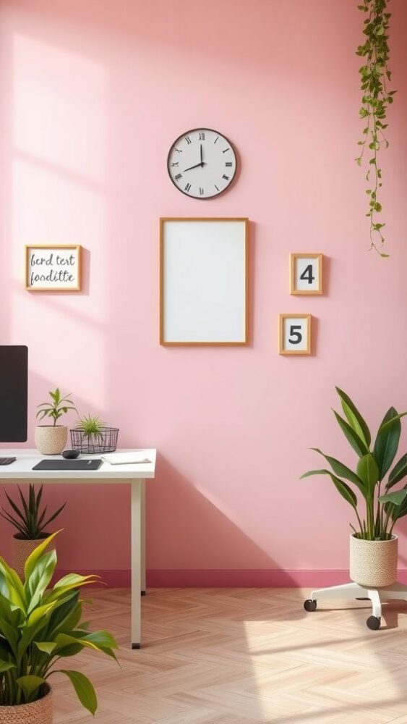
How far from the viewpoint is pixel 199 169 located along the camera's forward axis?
164 inches

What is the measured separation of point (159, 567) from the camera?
4.18 m

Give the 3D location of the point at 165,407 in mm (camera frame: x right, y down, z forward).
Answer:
(-181, 217, 4172)

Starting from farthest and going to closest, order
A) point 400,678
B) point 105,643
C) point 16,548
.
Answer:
point 16,548 → point 400,678 → point 105,643

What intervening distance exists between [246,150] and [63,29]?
3.46 feet

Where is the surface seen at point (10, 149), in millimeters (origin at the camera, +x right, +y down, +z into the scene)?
(-926, -1018, 4156)

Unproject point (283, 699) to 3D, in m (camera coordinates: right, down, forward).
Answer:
(0.26, 1.08, 2.78)

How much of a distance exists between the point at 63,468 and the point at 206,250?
4.49 feet

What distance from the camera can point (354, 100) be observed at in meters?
4.19

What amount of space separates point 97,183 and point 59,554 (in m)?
1.79

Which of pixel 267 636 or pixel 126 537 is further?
pixel 126 537

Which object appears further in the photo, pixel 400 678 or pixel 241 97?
pixel 241 97

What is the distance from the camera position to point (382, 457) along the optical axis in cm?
382

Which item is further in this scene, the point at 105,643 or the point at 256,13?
the point at 256,13

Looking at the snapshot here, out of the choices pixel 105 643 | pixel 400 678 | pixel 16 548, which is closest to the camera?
pixel 105 643

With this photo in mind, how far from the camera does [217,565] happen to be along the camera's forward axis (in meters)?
4.18

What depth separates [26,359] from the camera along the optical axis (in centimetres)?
361

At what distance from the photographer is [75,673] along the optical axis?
7.45ft

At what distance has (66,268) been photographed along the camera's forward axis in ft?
13.6

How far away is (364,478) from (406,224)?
51.1 inches

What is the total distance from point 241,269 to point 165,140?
2.36ft

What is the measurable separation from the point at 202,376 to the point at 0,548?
1280mm

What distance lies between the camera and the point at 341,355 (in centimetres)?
420
